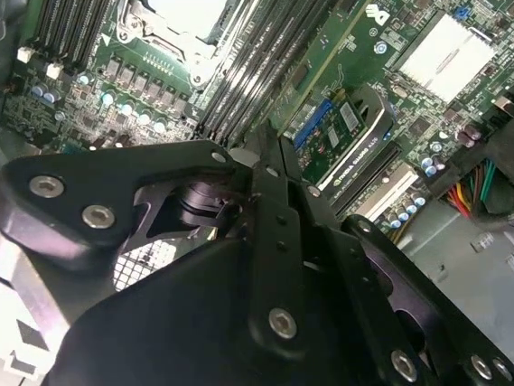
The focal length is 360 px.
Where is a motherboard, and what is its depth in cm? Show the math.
Position in the image: (378, 58)
Edges: (10, 89), (508, 89)
Span in pixels = 508 - 10 = 498 px
Real span ≈ 35.2 cm
Depth = focal length × real span / span in pixels = 360 × 35.2 / 498 = 25.4 cm
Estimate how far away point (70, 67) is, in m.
0.247
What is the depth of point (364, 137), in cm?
19.1
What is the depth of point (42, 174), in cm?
7.6
